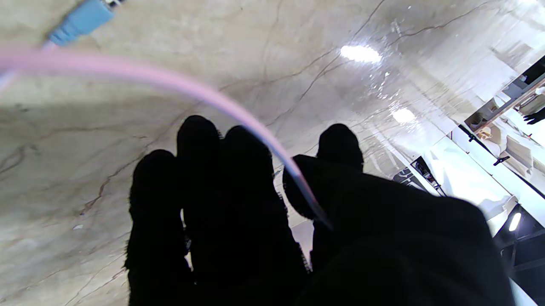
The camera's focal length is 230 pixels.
**Question:** What's the distance from my viewpoint to the spot at (116,133)?
**Answer:** Approx. 11.0 centimetres.

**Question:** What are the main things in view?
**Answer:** Black gripper fingers, a cable, a marbled surface

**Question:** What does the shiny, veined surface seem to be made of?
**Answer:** It seems to be made of polished marble or a marble-look material.

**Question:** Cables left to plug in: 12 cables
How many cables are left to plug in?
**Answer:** There are 12 cables left to plug in.

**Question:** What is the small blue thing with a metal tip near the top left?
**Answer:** A cable plug

**Question:** Camera distance of the spot at (161,53)?
**Answer:** Approx. 9.2 centimetres.

